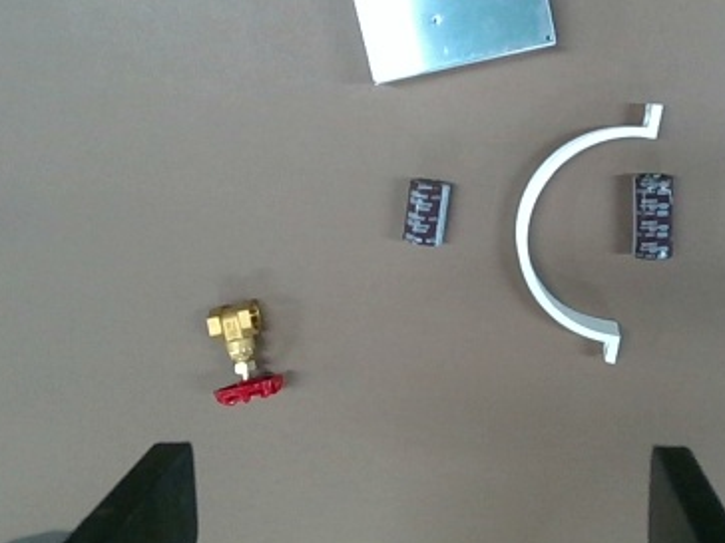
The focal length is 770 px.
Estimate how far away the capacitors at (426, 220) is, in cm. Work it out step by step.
Physical span ≈ 4.9 cm
Endpoints: (423, 245), (431, 180)
Span in pixels = √((431 − 423)² + (245 − 180)²) = 65 px
Depth = focal length × physical span / span in pixels = 770 × 4.9 / 65 = 58.0 cm
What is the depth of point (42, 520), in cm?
63.6
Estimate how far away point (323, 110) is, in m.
0.58
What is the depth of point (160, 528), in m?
0.14
